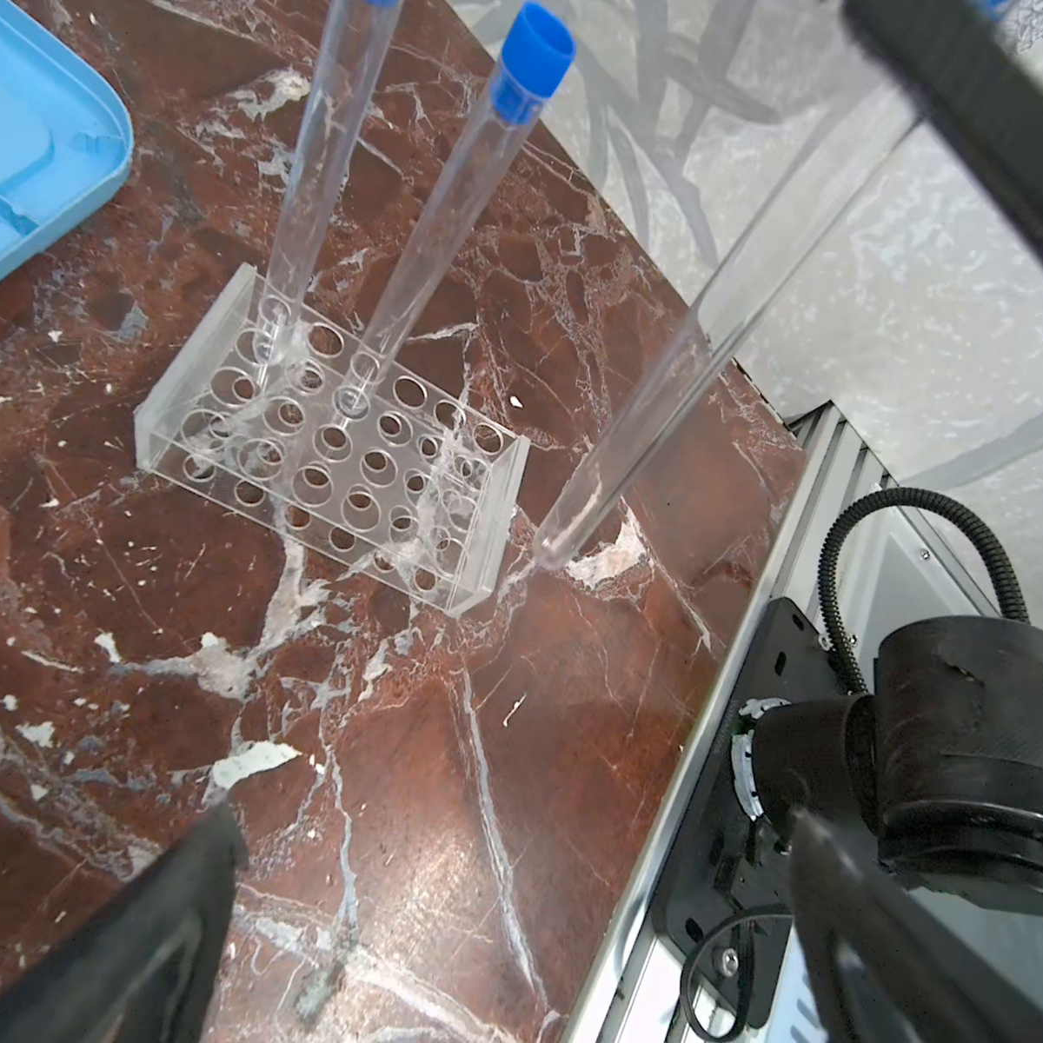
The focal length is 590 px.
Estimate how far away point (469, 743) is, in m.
0.241
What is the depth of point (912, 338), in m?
0.446
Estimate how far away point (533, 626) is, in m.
0.276
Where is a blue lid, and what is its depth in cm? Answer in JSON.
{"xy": [540, 49], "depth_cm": 13.4}
